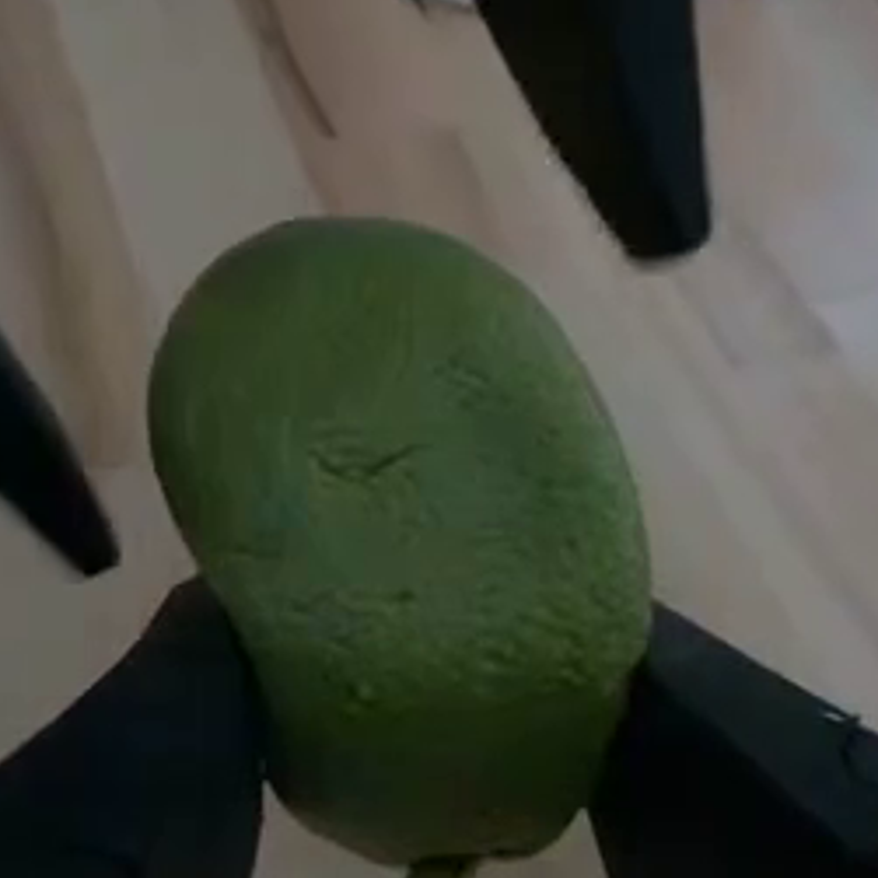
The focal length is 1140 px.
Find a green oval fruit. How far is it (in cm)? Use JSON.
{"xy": [390, 459], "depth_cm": 9.0}
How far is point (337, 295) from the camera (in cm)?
9.6
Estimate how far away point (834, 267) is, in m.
0.25
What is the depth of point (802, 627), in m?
0.20
